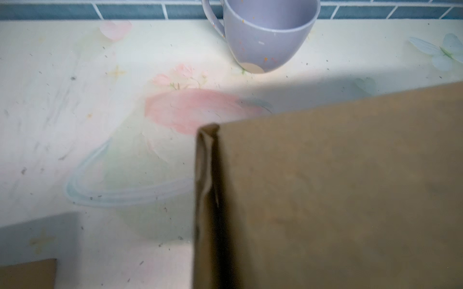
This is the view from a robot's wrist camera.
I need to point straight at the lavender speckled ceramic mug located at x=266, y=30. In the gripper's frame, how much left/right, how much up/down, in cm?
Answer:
right by 4.8, up by 12.5
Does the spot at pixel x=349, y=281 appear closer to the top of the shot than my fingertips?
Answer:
no
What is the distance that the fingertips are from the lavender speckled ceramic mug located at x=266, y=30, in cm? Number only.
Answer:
20.5
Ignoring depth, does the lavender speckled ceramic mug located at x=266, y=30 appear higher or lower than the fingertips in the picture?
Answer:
higher
